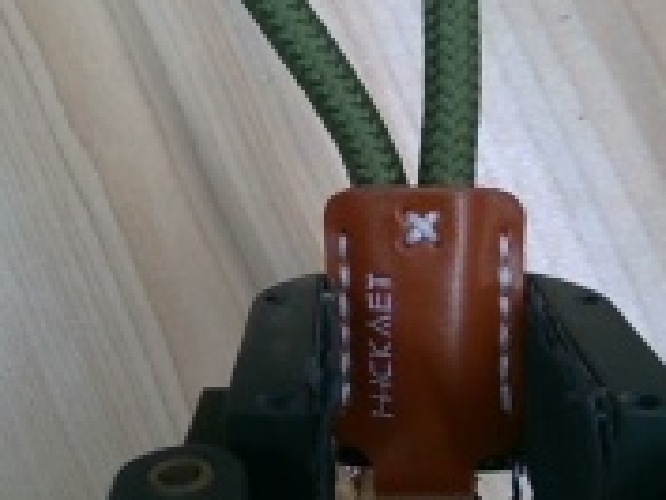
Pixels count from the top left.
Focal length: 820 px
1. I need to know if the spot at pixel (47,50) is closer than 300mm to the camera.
Yes.
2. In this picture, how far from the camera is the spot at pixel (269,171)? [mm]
193mm.
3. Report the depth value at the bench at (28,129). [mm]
195mm.
